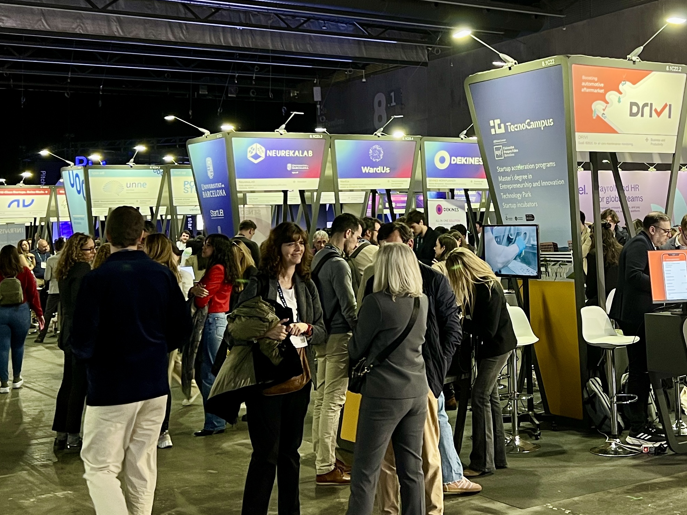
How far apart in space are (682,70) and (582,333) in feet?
9.42

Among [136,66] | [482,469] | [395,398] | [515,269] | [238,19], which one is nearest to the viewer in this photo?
[395,398]

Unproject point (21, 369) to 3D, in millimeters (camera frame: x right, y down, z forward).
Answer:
(-3752, 1306, 10928)

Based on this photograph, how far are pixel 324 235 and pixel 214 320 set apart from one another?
102 inches

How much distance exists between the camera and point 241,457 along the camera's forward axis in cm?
630

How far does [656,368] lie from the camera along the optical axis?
5.72 metres

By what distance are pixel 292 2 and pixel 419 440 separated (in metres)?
14.6

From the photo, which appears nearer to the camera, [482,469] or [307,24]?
[482,469]

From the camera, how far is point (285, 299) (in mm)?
4448

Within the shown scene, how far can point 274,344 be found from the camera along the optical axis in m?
4.07

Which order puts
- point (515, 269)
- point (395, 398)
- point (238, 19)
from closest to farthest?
point (395, 398)
point (515, 269)
point (238, 19)

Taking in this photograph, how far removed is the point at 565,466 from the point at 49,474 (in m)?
3.27

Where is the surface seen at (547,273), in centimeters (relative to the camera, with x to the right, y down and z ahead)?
(158, 12, 707)

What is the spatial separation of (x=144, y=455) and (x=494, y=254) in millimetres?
3937

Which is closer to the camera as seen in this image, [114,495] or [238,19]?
[114,495]

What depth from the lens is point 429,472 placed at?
14.2 feet

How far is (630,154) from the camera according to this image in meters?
7.83

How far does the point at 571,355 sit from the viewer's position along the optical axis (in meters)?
6.83

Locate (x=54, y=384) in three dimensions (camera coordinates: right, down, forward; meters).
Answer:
(-3.09, 1.36, 10.01)

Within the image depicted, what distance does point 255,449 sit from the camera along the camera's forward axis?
4.19 metres

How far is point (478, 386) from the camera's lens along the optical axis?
5526mm

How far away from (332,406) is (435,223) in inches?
370
